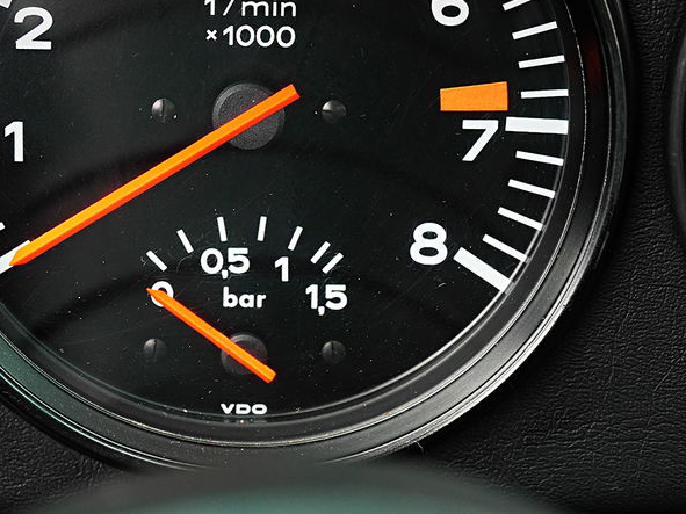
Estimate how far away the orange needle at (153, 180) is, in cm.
42.1
